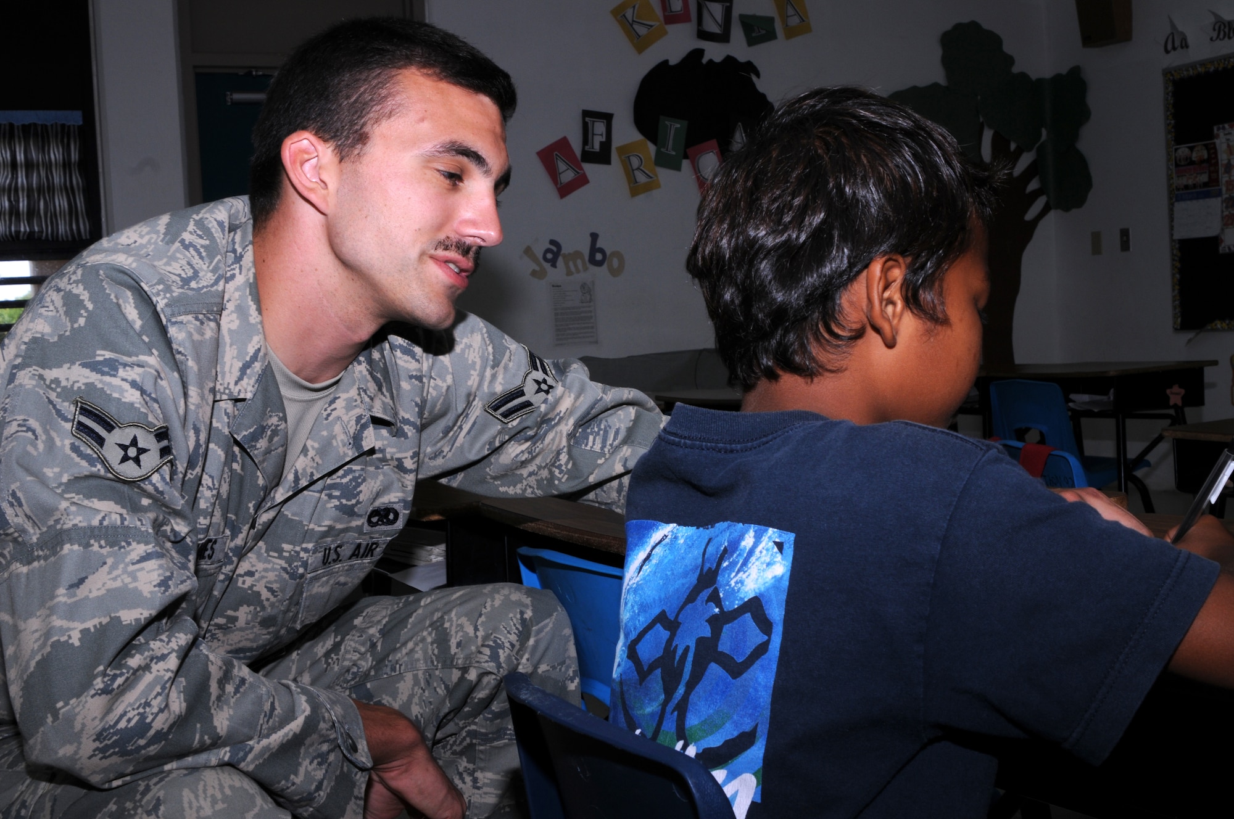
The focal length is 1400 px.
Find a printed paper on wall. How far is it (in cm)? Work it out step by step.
Pixel: (1196, 191)
Edges: (1196, 142), (1196, 237)
Size in pixels = 237 − 142 = 95 px
True size ≈ 33.9 cm
Distance = focal length × true size / size in pixels = 1400 × 33.9 / 95 = 499.6 cm
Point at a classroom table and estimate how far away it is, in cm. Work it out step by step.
Pixel: (1122, 386)
Edges: (976, 383), (1203, 396)
Size in pixels = √((1203 − 976)² + (396 − 383)²) = 227 px
True size ≈ 67.7 cm
Distance = focal length × true size / size in pixels = 1400 × 67.7 / 227 = 417.5 cm
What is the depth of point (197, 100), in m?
4.205
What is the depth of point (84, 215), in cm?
402.6
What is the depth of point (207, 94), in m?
4.220
